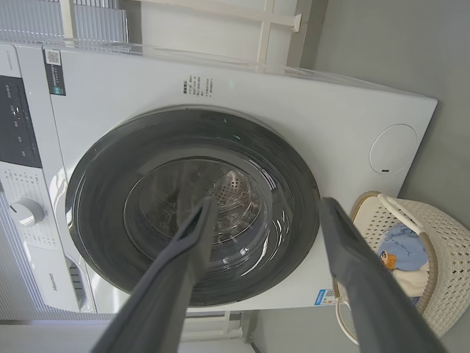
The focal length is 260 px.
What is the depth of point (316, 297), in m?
0.678
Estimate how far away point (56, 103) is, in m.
0.389
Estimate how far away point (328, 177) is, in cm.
52.0
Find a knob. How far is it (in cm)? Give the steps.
Location: (26, 211)
Opposite edges: (19, 199), (34, 224)
Span in pixels = sqrt((34 - 19)^2 + (224 - 199)^2) = 29 px
True span: about 5.4 cm
Distance = focal length * true span / span in pixels = 260 * 5.4 / 29 = 48.4 cm
